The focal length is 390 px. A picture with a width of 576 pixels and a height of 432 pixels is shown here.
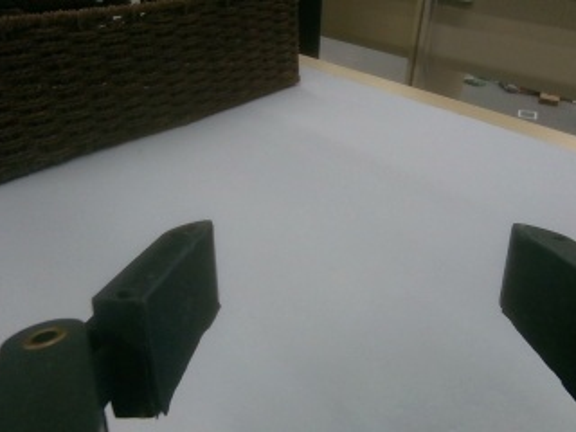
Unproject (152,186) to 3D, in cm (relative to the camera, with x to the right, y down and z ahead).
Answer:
(-11.5, -2.5, 34.6)

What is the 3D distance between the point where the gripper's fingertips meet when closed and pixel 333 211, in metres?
0.199

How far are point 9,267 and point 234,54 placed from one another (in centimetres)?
30.7

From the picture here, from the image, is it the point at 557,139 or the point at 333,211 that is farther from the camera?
the point at 557,139

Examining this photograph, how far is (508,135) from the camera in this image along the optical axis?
1.315 feet

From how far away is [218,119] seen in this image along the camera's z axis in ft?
1.482

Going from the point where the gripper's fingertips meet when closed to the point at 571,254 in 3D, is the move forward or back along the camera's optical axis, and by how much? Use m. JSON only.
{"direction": "back", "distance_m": 0.034}

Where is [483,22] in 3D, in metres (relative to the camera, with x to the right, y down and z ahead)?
(0.690, -0.685, 1.317)

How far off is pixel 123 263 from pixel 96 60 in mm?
204

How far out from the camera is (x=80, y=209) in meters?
0.323

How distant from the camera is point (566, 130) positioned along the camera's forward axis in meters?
1.670

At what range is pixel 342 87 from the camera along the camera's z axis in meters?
0.523

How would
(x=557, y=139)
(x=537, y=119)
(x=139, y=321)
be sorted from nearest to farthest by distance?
(x=139, y=321) < (x=557, y=139) < (x=537, y=119)

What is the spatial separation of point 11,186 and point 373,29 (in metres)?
1.588

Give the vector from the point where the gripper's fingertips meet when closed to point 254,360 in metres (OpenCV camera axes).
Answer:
(-0.036, 0.070, 0.098)

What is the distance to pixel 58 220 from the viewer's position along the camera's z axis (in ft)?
1.027

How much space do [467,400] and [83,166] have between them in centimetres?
36.2

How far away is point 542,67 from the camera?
1.274 metres

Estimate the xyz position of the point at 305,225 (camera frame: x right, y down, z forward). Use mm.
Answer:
(14, 7, 295)

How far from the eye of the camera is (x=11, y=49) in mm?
326

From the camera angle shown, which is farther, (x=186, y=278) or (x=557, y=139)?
(x=557, y=139)

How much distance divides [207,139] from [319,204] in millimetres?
160

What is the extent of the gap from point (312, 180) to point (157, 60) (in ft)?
0.660

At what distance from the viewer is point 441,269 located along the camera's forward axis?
0.834ft

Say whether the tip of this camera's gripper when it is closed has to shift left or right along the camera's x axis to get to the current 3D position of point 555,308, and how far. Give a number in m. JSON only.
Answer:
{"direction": "right", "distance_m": 0.038}

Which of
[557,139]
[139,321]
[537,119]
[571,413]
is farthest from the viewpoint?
[537,119]

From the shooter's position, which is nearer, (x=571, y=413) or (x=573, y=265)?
(x=573, y=265)
